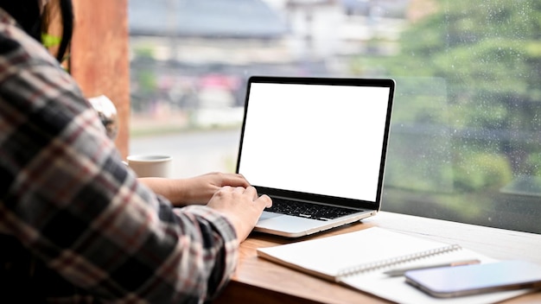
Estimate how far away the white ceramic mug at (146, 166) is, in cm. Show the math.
Edge pixels: (128, 165), (171, 165)
Actual size across the line of sight ≈ 9.5 cm
Size in the image = 171 - 128 = 43 px
Focal length ≈ 640 px
Depth = focal length * actual size / size in the image = 640 * 9.5 / 43 = 141.4 cm
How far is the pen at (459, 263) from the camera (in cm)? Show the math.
Edge pixels: (385, 274), (479, 260)
Actual size across the line of sight ≈ 13.4 cm
Size in the image = sqrt((479 - 385)^2 + (274 - 260)^2) = 95 px
Depth = focal length * actual size / size in the image = 640 * 13.4 / 95 = 90.3 cm
